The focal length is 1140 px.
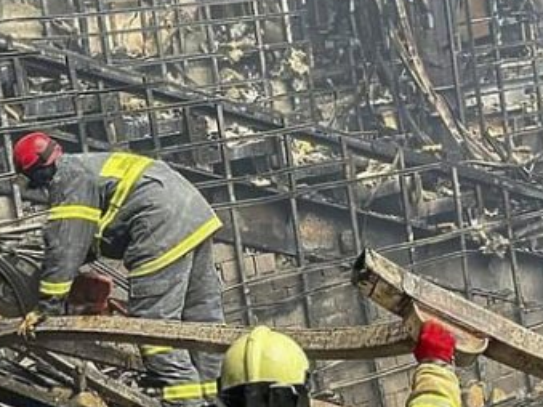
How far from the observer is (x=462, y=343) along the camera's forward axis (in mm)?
3226

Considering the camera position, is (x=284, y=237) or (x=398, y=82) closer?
(x=284, y=237)

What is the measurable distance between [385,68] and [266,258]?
3.57 m

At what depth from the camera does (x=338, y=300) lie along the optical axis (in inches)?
460

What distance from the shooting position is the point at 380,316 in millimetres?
11949

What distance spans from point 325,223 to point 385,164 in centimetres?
94

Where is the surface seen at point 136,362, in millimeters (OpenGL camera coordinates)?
(-619, -734, -5188)

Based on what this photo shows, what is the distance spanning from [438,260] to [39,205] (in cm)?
438

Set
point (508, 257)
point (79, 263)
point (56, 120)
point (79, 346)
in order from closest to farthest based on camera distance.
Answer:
point (79, 346)
point (79, 263)
point (56, 120)
point (508, 257)

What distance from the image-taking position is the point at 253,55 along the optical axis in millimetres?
13490

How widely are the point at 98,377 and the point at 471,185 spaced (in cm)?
766

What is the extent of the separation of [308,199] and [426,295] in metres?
8.29

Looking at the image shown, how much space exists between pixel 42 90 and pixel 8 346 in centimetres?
602

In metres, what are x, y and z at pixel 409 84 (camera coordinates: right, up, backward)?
(1.67, 1.45, -14.09)

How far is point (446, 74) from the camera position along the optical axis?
14.4 m

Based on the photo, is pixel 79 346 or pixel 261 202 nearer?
pixel 79 346

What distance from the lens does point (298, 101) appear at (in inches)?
540

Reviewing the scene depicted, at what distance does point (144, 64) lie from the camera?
12.5m

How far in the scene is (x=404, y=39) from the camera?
45.8 feet

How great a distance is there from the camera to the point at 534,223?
42.4 feet

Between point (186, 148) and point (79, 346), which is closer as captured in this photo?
point (79, 346)

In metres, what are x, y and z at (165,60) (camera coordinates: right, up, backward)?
(-1.15, 1.56, -12.37)

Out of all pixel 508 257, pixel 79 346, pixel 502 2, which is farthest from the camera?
pixel 502 2
